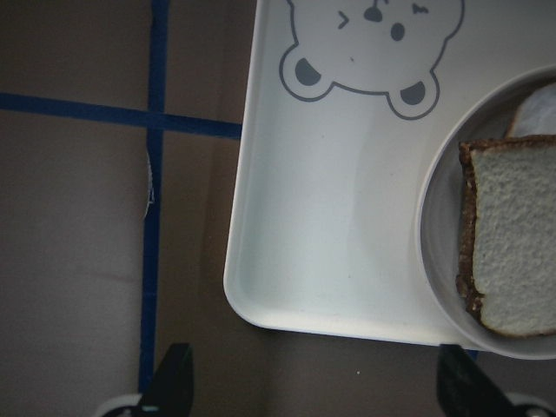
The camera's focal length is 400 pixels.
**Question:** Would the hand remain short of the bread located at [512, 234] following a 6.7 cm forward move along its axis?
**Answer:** yes

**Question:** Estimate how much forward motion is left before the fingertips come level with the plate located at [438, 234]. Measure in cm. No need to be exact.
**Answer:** 12 cm

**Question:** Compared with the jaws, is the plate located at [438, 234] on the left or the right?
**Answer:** right

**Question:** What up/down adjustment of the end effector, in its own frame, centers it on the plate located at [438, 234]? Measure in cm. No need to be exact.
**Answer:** up 3 cm

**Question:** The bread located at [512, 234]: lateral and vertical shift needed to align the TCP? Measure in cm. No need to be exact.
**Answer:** right 13 cm, then up 3 cm

